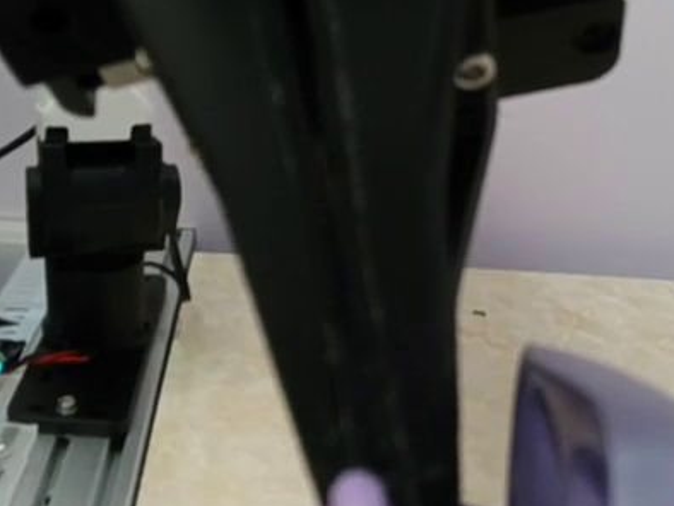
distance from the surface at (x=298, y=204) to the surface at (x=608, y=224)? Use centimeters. My estimate is 75.7 cm.
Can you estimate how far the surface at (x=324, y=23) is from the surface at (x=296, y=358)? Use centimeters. approx 3.0 cm
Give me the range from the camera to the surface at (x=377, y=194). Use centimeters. About 7.6 cm.
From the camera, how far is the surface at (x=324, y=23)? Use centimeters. It's 7.3 cm away.
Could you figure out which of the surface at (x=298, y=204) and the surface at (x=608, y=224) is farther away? The surface at (x=608, y=224) lies farther out.
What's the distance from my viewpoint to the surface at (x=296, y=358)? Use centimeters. Estimated at 7.9 cm.
